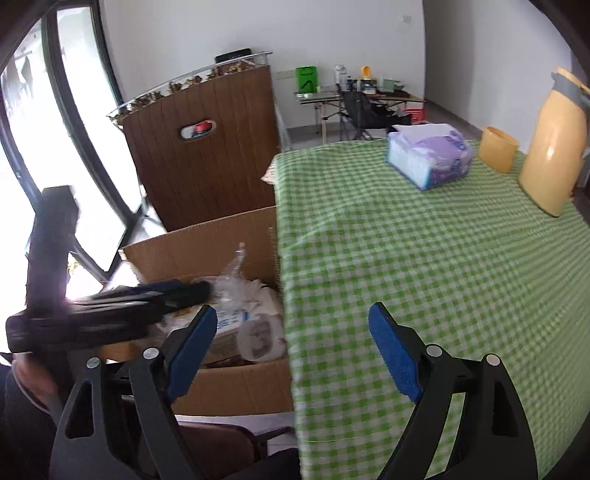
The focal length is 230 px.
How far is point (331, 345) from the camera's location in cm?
19.2

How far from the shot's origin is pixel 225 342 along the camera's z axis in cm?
32.9

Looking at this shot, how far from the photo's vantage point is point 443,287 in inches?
8.18

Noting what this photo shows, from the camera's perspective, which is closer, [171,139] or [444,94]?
[171,139]

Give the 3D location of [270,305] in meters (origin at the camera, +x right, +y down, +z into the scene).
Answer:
(-0.036, 0.098, 0.354)

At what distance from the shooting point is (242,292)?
14.37 inches

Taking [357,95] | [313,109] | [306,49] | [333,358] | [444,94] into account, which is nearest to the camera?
[333,358]

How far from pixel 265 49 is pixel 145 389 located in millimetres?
2395

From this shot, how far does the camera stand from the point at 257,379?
0.259m

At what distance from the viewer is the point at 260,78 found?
1.317ft

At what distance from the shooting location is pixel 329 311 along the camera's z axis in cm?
21.5

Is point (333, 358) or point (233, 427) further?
point (233, 427)

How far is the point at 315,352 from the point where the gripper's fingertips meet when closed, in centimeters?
8.9

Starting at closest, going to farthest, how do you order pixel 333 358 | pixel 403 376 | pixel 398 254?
pixel 403 376, pixel 333 358, pixel 398 254

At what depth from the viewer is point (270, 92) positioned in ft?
1.371

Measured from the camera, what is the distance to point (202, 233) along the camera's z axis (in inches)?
13.15

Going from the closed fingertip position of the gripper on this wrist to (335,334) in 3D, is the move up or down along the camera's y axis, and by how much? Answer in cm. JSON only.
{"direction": "down", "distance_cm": 4.8}

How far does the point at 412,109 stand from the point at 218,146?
95.13 inches

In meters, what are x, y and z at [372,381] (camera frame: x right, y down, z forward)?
(0.070, 0.120, 0.164)

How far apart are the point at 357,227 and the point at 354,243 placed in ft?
0.086

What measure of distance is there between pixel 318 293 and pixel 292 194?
164 mm

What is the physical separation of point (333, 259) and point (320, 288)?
0.129 feet

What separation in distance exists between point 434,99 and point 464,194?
13.501ft

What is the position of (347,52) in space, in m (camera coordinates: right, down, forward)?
(0.543, -1.908, 1.627)

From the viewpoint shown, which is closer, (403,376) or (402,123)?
(403,376)

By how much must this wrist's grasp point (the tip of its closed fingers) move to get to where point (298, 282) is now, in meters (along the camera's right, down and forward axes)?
(0.005, 0.004, 0.110)

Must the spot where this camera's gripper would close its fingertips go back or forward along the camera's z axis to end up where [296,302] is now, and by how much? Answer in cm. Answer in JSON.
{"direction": "forward", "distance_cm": 9.6}
